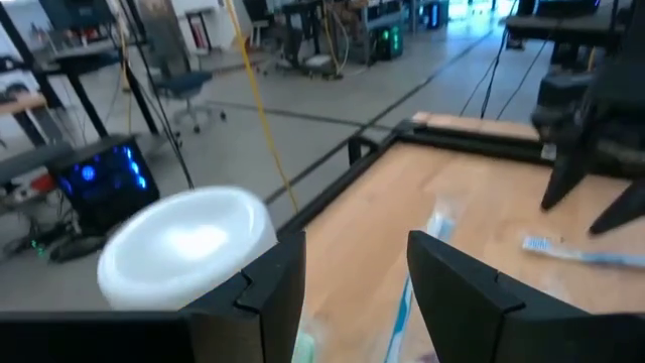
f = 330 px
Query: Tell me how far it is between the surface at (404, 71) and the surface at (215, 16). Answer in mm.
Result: approx. 3538 mm
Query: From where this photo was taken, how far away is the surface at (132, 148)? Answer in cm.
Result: approx. 217.6 cm
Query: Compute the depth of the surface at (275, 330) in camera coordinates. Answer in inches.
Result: approx. 2.7 in
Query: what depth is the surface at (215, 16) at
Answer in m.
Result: approx. 5.579 m
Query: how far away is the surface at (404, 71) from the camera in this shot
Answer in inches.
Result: approx. 164.2 in
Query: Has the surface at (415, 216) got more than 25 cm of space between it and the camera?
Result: yep
